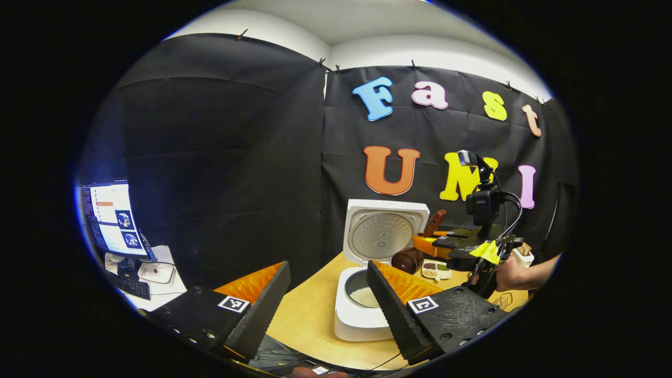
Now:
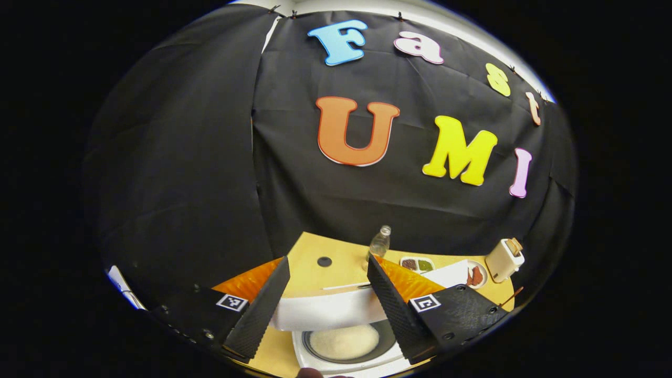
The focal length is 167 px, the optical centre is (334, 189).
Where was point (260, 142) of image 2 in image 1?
[325, 176]
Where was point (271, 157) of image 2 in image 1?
[332, 187]
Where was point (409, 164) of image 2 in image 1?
[429, 192]
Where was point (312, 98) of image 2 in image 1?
[361, 147]
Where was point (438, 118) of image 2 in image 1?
[446, 155]
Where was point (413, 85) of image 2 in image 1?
[428, 132]
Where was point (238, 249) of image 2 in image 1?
[296, 253]
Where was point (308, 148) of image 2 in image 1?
[359, 183]
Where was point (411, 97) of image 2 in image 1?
[427, 141]
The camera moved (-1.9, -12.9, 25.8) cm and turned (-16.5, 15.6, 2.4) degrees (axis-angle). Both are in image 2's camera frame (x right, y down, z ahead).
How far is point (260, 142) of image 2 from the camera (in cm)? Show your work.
Same point in image 1: (325, 176)
Lens distortion: too large to triangulate
Depth by eye ≈ 59.3 cm
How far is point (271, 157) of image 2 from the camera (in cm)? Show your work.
Same point in image 1: (332, 187)
Lens distortion: too large to triangulate
Depth by eye ≈ 61.5 cm
